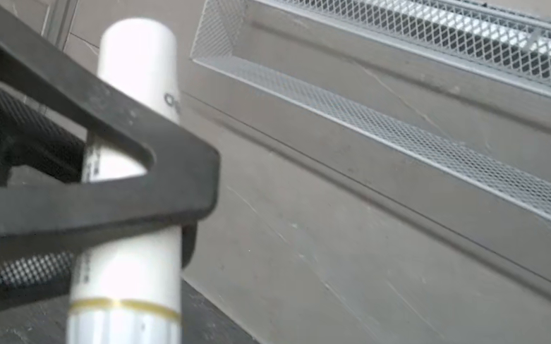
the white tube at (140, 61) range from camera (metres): 0.124
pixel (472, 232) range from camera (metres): 0.606
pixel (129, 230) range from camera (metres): 0.098
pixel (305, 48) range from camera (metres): 0.646
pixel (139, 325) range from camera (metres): 0.096
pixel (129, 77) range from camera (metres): 0.121
